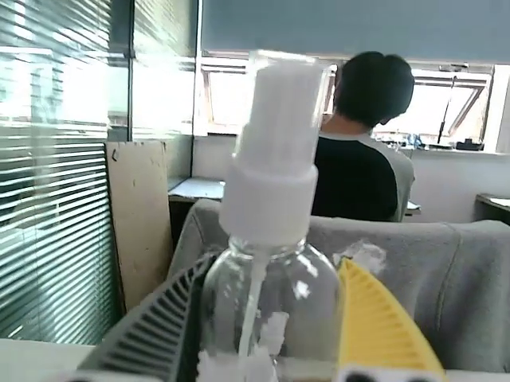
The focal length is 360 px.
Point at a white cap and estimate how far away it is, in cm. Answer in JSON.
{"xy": [272, 174], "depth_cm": 8.4}
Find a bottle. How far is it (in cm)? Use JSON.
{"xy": [272, 306], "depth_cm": 9.1}
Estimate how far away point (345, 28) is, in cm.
207.8
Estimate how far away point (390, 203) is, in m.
0.910
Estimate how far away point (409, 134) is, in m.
2.241
